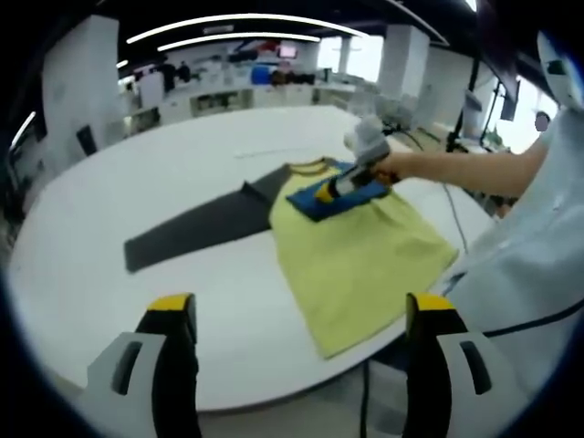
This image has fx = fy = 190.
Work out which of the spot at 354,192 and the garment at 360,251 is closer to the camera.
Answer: The garment at 360,251
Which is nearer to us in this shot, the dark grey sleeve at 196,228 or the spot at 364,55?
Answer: The dark grey sleeve at 196,228
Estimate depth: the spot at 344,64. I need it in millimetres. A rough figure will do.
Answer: 4368 mm
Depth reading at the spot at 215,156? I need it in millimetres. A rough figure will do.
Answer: 548 mm
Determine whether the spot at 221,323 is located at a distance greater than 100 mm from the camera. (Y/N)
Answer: Y
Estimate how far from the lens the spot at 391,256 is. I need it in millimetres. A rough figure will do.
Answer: 321 mm
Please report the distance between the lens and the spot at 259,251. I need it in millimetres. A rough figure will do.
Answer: 318 mm
